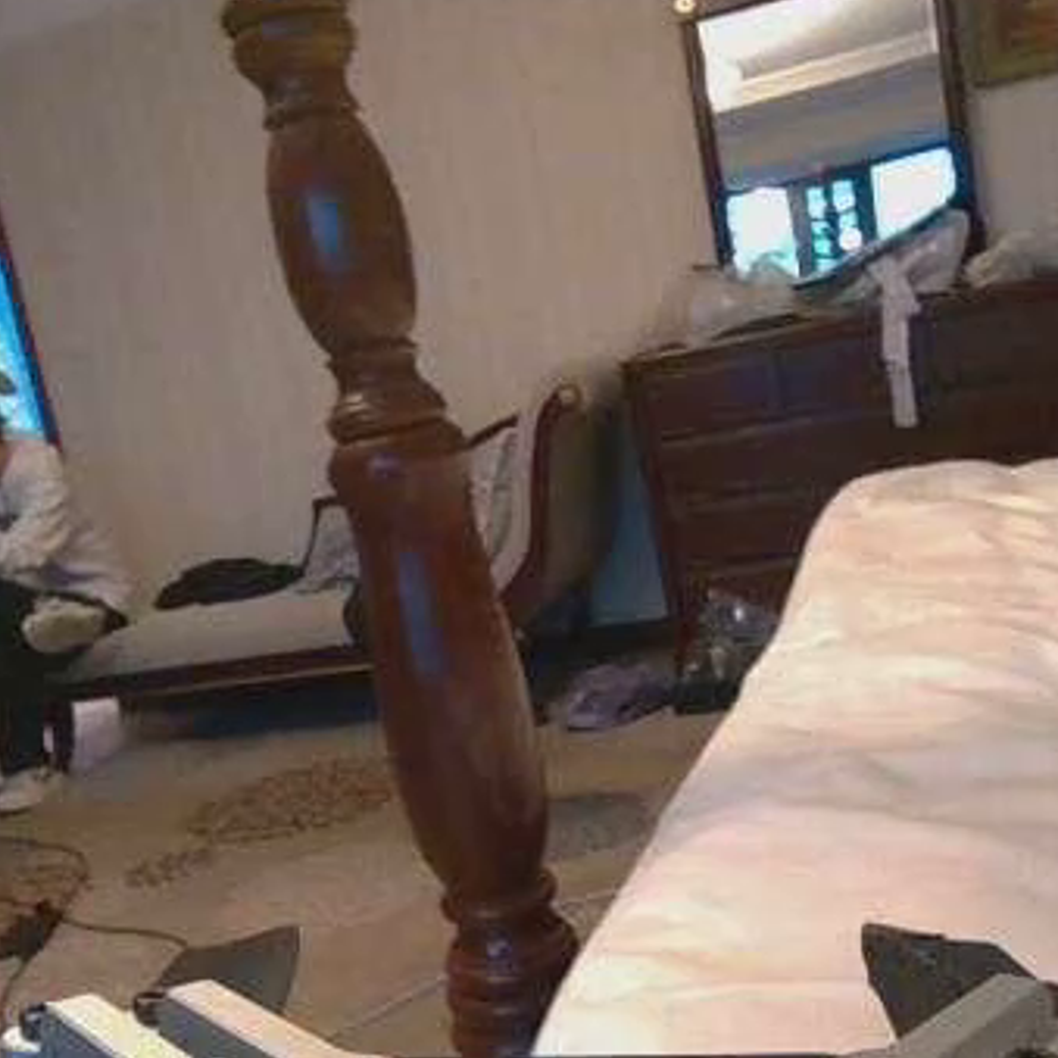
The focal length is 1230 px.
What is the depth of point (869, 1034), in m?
0.383
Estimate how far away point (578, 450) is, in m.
3.284
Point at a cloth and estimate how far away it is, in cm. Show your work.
Position in the image: (23, 529)
Edge pixels: (26, 588), (65, 472)
Size in the image = √((65 − 26)² + (588 − 472)²) = 122 px
Physical size ≈ 36.4 cm
Depth = focal length × physical size ÷ size in the image = 1230 × 36.4 ÷ 122 = 367.0 cm
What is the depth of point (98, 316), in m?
4.157
